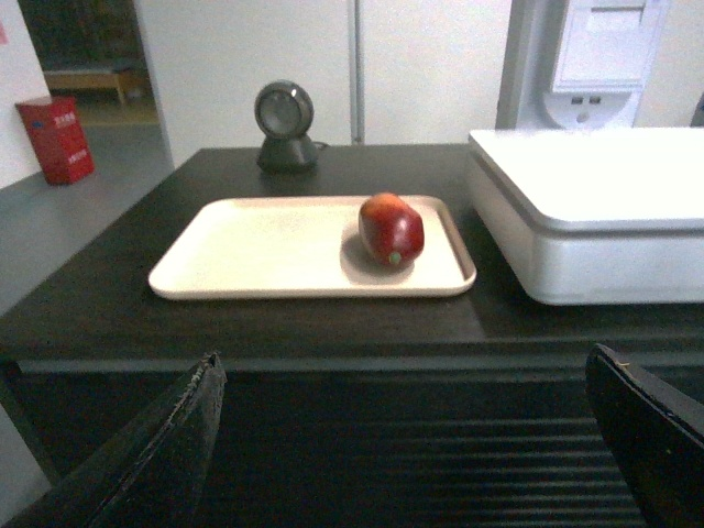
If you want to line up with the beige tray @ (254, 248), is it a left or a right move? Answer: Left, judging by the image.
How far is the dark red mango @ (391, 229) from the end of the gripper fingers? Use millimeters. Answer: I estimate 309 mm.
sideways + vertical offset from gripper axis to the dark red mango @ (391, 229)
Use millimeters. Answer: Go 19 mm to the right and 101 mm down.
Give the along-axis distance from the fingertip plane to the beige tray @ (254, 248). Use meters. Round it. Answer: Roughly 0.35 m.
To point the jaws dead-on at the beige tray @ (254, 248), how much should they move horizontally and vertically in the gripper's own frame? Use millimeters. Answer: The sideways and vertical offset from the gripper's axis to the beige tray @ (254, 248) is 123 mm to the left and 151 mm down.
